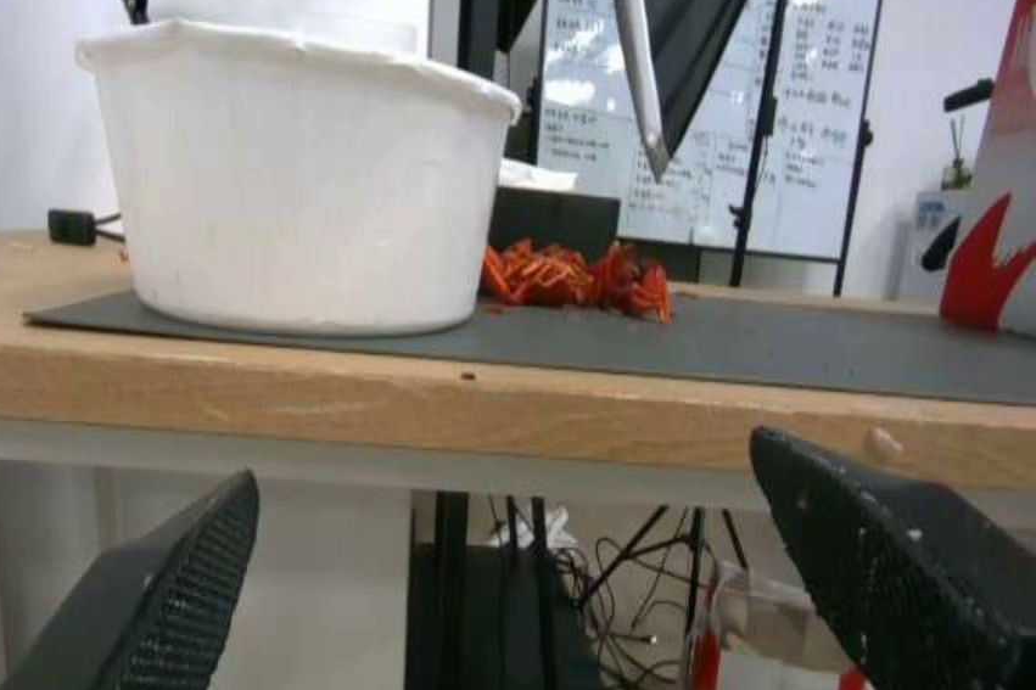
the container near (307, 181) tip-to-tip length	0.18 meters
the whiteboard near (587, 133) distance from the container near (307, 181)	2.45 meters
